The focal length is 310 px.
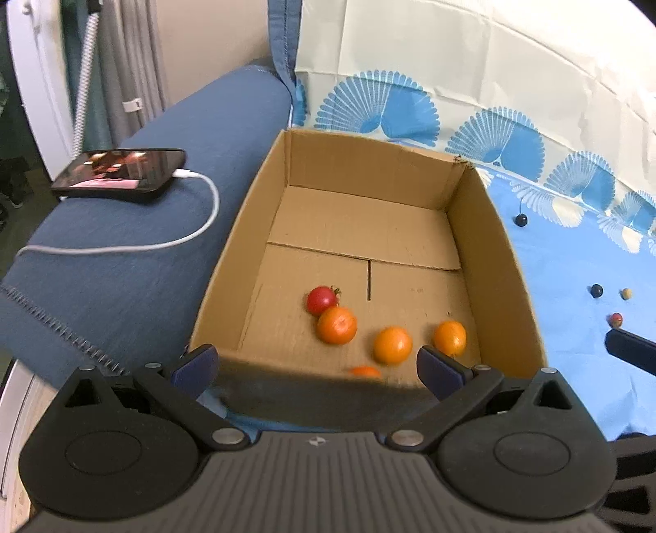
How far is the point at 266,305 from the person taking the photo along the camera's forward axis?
0.332m

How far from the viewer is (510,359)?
0.245 meters

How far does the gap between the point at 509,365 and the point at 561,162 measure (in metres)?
0.638

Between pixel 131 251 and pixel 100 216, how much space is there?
0.057 metres

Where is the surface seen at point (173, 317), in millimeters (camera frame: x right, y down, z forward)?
(-129, 38, 246)

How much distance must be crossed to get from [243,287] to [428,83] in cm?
55.7

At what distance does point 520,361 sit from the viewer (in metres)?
0.226

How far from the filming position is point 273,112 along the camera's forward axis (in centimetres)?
47.3

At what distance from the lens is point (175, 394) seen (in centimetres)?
7.4

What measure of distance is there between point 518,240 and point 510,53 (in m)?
0.418

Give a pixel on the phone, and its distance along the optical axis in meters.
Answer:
(123, 174), 0.243 meters

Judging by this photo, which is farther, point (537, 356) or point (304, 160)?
point (304, 160)

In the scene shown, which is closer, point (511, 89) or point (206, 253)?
point (206, 253)

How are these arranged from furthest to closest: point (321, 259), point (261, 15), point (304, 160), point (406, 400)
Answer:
point (261, 15), point (304, 160), point (321, 259), point (406, 400)

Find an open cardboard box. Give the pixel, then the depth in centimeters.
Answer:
(504, 262), 28.7 centimeters

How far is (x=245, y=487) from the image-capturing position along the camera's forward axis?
0.044 meters

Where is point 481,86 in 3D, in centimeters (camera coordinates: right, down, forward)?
(34.7, -40.3, 49.6)

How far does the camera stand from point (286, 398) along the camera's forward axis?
219 millimetres

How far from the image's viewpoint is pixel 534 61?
42.2 cm
